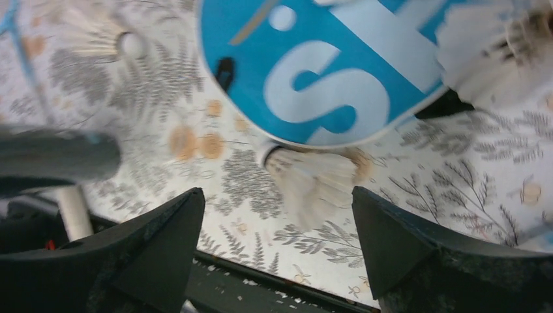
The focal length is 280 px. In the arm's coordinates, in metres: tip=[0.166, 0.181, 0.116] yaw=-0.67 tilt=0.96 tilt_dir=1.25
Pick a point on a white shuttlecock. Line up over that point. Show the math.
White shuttlecock: at (313, 179)
Going straight down, the gripper lands at: (325, 182)
Gap right in the picture ≈ -0.007 m
Gap up in the picture ≈ 0.002 m
Picture right, in the arm's axes = (cos(yaw), sin(yaw)) = (cos(-0.67), sin(-0.67)) = (0.784, -0.621)
Picture up, in the arm's axes = (-sin(yaw), cos(yaw)) = (0.621, 0.784)
Move = gap right × picture right + gap up × picture up = -0.007 × (0.784, -0.621) + 0.002 × (0.621, 0.784) = (-0.004, 0.006) m
New position = tip + move = (0.166, 0.181) + (-0.004, 0.006) = (0.162, 0.187) m
Distance to move = √((-0.004)² + 0.006²) = 0.007 m
Already lined up (within 0.02 m)? 0.007 < 0.02, so yes
